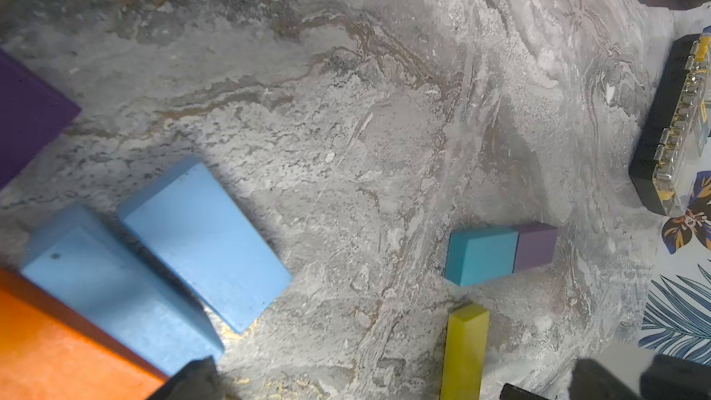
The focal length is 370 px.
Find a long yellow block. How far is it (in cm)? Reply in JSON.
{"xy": [470, 320], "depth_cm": 24.8}
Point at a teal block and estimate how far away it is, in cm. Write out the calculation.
Location: (482, 250)
Endpoints: (478, 229), (484, 281)
Span in pixels = sqrt((484 - 478)^2 + (281 - 229)^2) = 52 px
Real span ≈ 3.4 cm
Depth = focal length * real span / span in pixels = 370 * 3.4 / 52 = 24.2 cm
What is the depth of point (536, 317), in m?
0.341
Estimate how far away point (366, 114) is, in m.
0.184
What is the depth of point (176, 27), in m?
0.127
